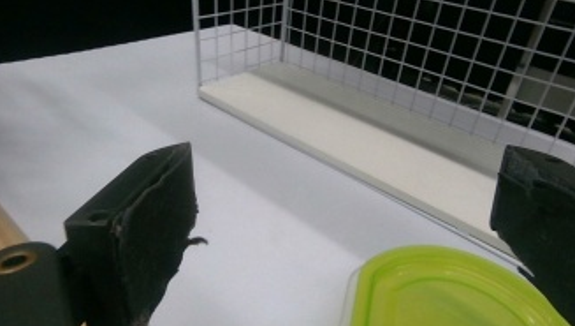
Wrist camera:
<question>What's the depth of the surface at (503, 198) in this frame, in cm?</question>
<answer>8.6 cm</answer>
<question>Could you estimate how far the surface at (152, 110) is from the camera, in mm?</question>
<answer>440 mm</answer>
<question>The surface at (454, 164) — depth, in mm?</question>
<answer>374 mm</answer>
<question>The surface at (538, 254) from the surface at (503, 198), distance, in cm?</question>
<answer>1.4 cm</answer>
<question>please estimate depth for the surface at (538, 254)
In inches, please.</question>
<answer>3.0 in</answer>
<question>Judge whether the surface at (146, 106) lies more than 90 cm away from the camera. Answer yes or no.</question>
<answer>no</answer>
